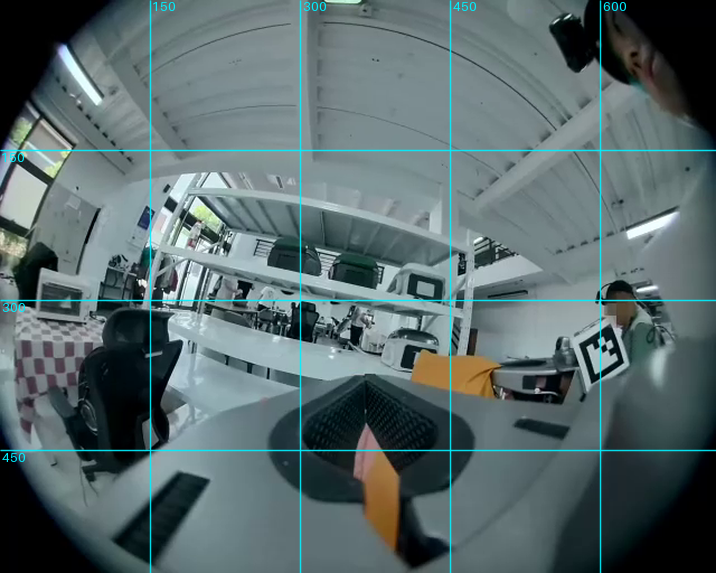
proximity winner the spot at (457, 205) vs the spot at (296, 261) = The spot at (296, 261)
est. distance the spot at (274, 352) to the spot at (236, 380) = 59.7 cm
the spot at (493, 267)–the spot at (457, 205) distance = 245.8 cm
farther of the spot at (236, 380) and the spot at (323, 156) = The spot at (323, 156)
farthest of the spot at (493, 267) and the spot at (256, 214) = The spot at (493, 267)
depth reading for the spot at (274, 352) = 81.1 cm
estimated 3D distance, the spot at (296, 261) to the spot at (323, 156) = 124.2 cm
